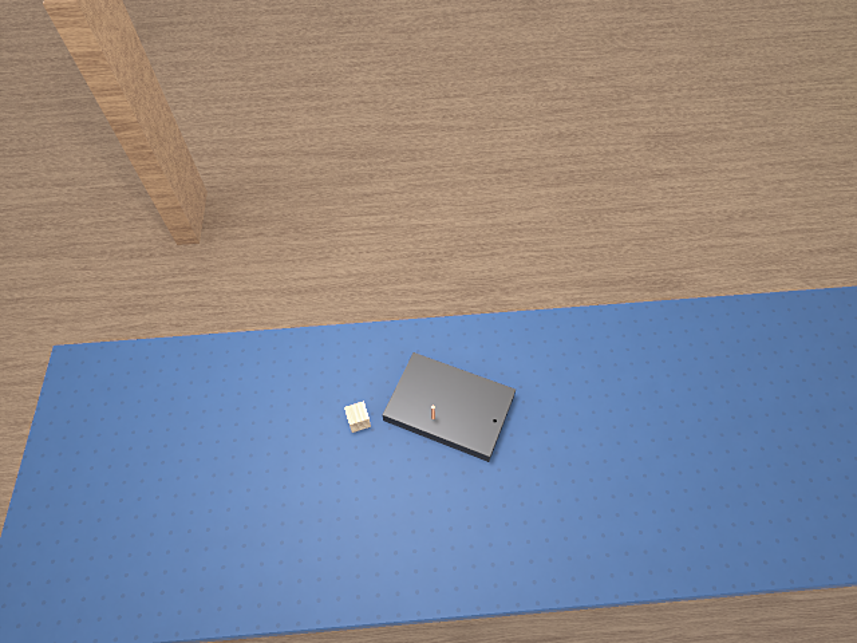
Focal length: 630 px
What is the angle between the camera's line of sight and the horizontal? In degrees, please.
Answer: 58
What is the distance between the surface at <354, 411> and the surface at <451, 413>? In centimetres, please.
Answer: 16.5
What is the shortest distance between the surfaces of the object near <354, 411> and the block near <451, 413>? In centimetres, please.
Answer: 2.3
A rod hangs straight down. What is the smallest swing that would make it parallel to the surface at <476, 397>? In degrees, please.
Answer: 90
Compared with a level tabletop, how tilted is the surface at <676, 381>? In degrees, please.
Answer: 0
